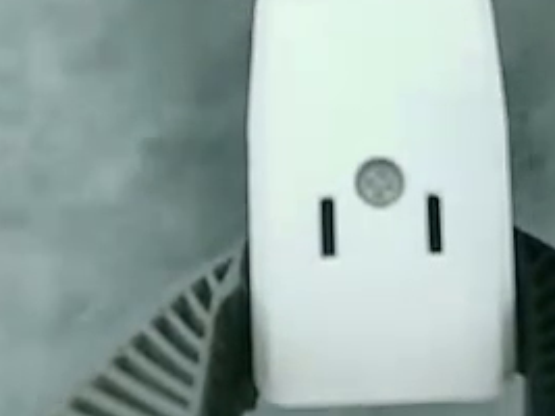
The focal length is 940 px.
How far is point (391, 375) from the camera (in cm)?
10.0
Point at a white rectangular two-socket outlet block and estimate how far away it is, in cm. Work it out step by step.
Location: (379, 144)
Endpoints: (250, 164), (508, 156)
Span in the image = √((508 − 250)² + (164 − 156)²) = 258 px
Actual span ≈ 2.8 cm
Depth = focal length × actual span / span in the image = 940 × 2.8 / 258 = 10.2 cm
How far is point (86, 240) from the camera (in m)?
0.126
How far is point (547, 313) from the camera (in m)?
0.103
